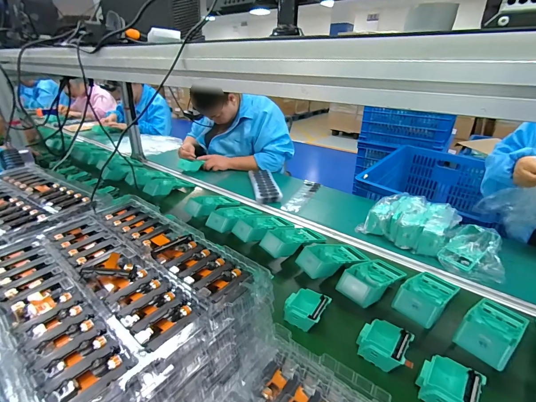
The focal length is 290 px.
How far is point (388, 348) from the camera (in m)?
0.497
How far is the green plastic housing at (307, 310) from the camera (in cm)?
59.0
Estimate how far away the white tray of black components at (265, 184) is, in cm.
115.9
